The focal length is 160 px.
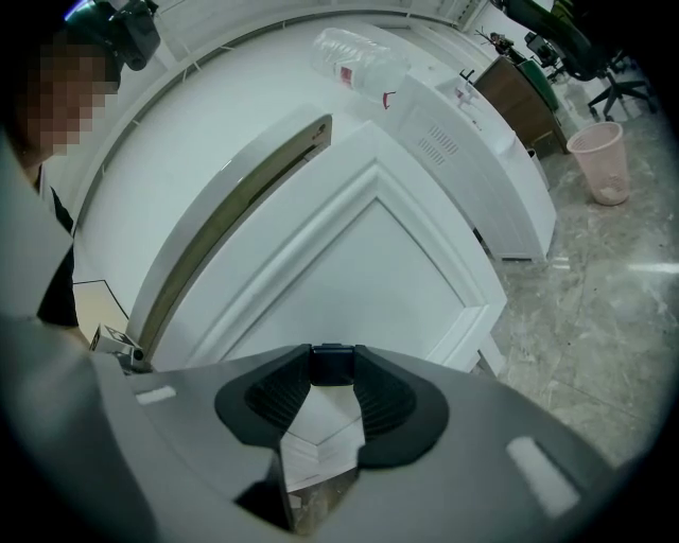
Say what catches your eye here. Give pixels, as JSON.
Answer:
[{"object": "white panel", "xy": [361, 265]}, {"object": "small dark knob", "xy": [332, 363]}]

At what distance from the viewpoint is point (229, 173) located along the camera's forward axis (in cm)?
18.0

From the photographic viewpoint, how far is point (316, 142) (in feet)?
0.765

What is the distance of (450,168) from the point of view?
1.567 ft

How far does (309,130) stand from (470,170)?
0.581 m

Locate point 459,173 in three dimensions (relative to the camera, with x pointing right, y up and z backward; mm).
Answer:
(466, 358, -461)

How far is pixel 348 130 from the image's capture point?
69.3 cm

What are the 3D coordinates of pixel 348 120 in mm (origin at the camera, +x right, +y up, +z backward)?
(69, 813, -693)

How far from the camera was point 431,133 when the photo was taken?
42.3 cm

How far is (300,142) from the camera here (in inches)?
8.17

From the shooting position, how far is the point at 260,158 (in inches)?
7.23

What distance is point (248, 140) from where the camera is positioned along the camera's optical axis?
655mm
